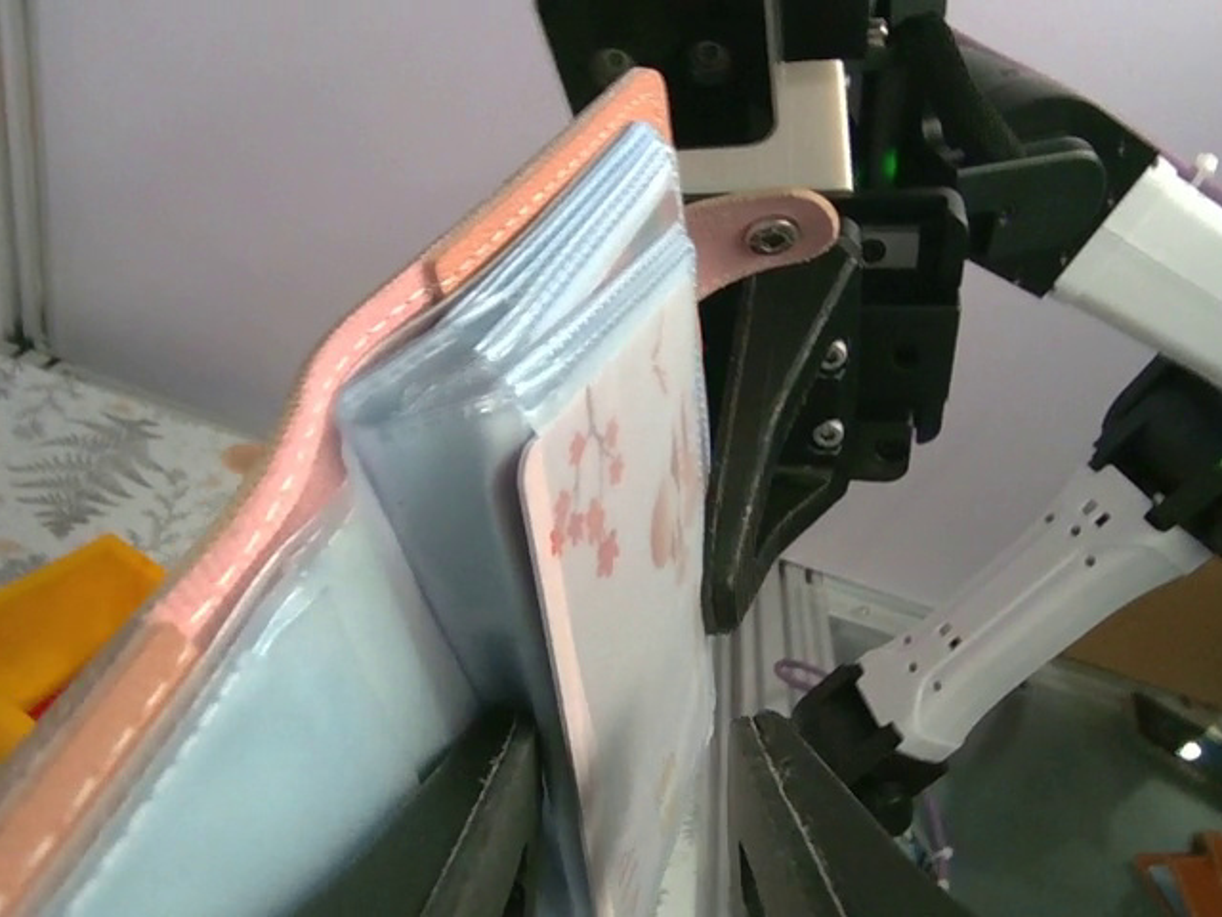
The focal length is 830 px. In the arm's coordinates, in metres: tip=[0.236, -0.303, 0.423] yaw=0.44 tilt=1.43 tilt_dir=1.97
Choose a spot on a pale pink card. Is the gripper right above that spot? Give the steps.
Pale pink card: pixel (619, 575)
Going straight down, the gripper lands at: (621, 786)
Offset right in the picture ≈ -0.007 m
Offset up in the picture ≈ 0.012 m
Picture right, in the arm's axes = (cos(yaw), sin(yaw)) = (cos(0.44), sin(0.44)) = (0.905, 0.426)
Picture up, in the arm's axes = (-sin(yaw), cos(yaw)) = (-0.426, 0.905)
Move = offset right · picture right + offset up · picture up = -0.007 · (0.905, 0.426) + 0.012 · (-0.426, 0.905) = (-0.011, 0.008) m
Target = tip + move = (0.236, -0.303) + (-0.011, 0.008) = (0.225, -0.295) m
Length of the move = √((-0.011)² + 0.008²) = 0.014 m
Lined up (within 0.02 m)? 0.014 < 0.02, so yes
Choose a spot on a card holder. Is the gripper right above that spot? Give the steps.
Card holder: pixel (382, 335)
Going straight down, the gripper lands at: (621, 786)
Offset right in the picture ≈ -0.037 m
Offset up in the picture ≈ 0.005 m
Picture right, in the arm's axes = (cos(yaw), sin(yaw)) = (cos(0.44), sin(0.44)) = (0.905, 0.426)
Picture up, in the arm's axes = (-sin(yaw), cos(yaw)) = (-0.426, 0.905)
Move = offset right · picture right + offset up · picture up = -0.037 · (0.905, 0.426) + 0.005 · (-0.426, 0.905) = (-0.036, -0.011) m
Target = tip + move = (0.236, -0.303) + (-0.036, -0.011) = (0.200, -0.314) m
Length of the move = √((-0.036)² + (-0.011)²) = 0.038 m
Lined up (within 0.02 m)? 0.038 ≥ 0.02, so no
